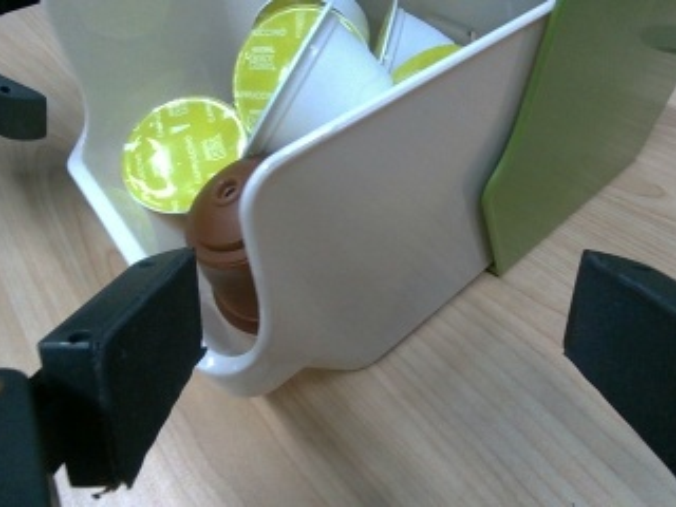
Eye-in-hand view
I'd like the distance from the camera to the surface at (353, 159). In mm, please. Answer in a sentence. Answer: The distance between the lens and the surface at (353, 159) is 93 mm.
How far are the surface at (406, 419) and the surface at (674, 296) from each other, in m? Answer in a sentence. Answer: In the real scene, the surface at (406, 419) and the surface at (674, 296) are separated by 0.107 m, point to point.
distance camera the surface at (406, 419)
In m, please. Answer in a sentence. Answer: From the viewpoint of this photo, the surface at (406, 419) is 0.161 m away.
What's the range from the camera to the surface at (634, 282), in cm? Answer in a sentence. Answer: The distance from the camera to the surface at (634, 282) is 7.6 cm.
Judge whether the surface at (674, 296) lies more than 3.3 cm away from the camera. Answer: Yep
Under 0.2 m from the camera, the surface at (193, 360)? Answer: Yep
